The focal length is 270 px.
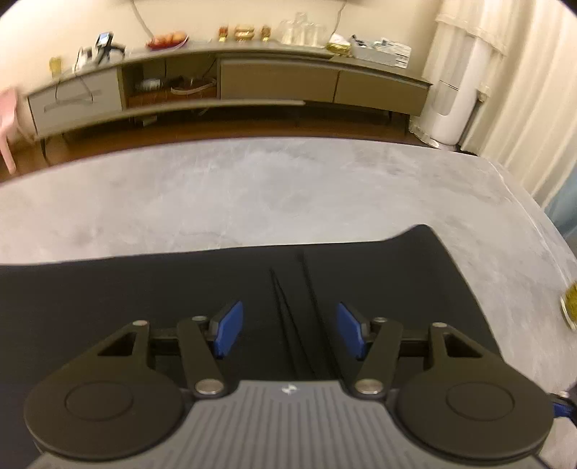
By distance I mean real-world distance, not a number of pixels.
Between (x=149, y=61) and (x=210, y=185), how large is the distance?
1.423 meters

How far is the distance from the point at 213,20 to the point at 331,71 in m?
0.717

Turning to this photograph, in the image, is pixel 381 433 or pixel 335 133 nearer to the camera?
pixel 381 433

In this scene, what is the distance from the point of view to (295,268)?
0.215 metres

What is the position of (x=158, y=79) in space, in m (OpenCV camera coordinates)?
(-0.683, -0.841, 1.070)

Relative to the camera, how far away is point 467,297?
21.1cm

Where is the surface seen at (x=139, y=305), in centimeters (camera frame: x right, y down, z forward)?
(-11.3, 4.5, 17.3)

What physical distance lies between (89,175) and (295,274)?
28.5 centimetres

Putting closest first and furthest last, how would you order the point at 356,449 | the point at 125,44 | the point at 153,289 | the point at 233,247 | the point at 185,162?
1. the point at 356,449
2. the point at 153,289
3. the point at 233,247
4. the point at 185,162
5. the point at 125,44

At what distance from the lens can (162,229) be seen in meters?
0.226

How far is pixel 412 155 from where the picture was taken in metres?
0.385

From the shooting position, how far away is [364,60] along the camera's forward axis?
1242 mm

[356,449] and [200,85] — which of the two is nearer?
[356,449]

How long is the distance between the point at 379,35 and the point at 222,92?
41.40 inches

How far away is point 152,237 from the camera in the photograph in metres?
0.219

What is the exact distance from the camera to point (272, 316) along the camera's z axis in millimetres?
186

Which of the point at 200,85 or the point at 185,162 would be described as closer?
the point at 185,162

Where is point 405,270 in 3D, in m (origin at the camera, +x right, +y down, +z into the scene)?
(0.101, 0.023, 0.225)

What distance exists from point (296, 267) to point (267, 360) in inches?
3.24

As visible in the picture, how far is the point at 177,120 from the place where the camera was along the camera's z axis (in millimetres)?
1295

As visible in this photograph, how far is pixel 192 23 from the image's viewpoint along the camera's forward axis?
39.80 inches

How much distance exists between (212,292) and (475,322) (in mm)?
220

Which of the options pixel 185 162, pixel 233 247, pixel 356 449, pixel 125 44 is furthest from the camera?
pixel 125 44
